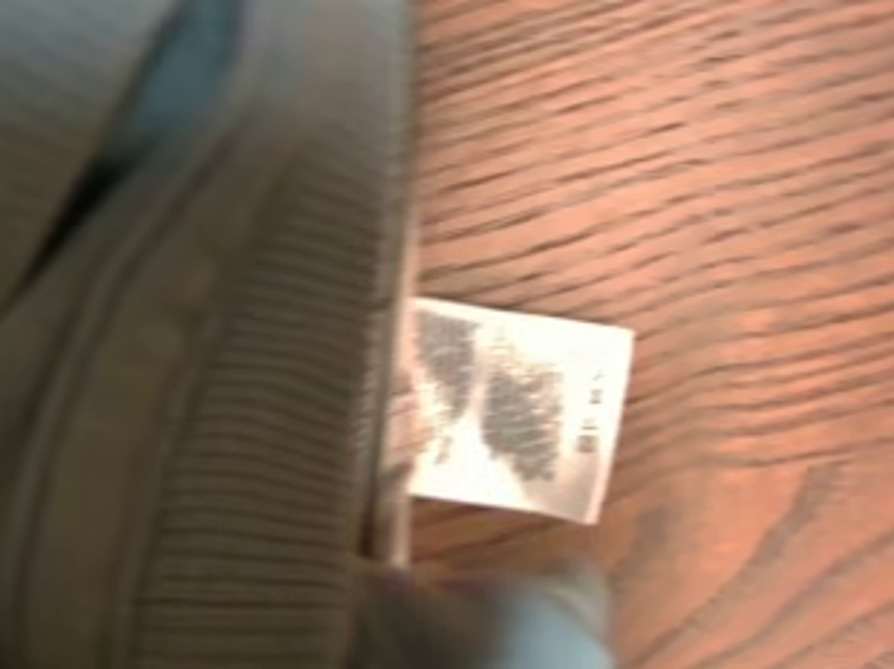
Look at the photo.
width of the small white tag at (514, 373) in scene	4cm
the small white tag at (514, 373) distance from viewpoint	16cm
